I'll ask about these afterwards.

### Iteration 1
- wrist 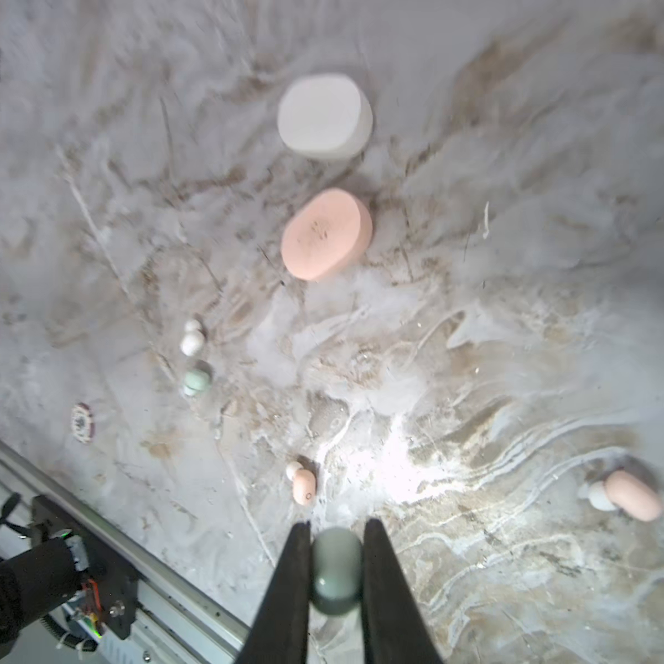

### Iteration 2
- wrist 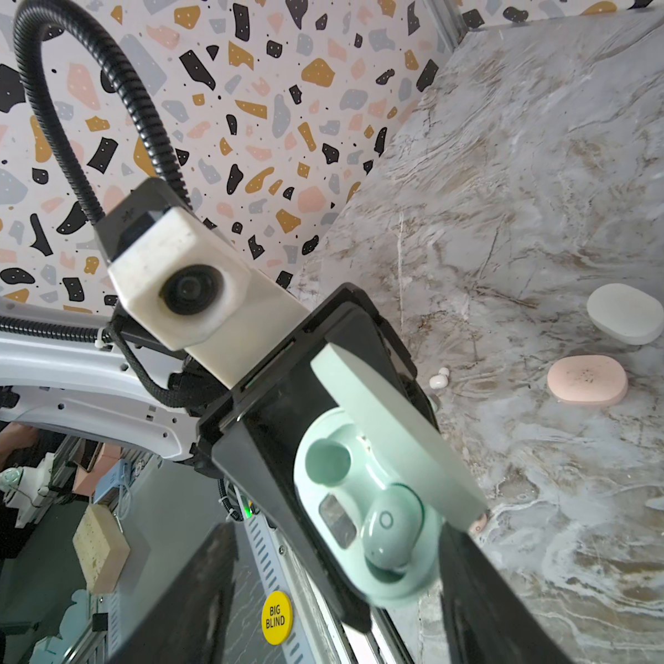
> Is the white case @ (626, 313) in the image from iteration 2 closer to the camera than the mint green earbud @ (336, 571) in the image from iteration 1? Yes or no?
no
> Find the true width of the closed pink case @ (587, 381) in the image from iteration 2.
1.7in
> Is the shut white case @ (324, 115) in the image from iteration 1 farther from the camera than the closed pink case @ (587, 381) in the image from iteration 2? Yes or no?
no
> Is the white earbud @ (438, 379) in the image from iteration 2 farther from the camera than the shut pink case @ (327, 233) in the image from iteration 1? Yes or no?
yes
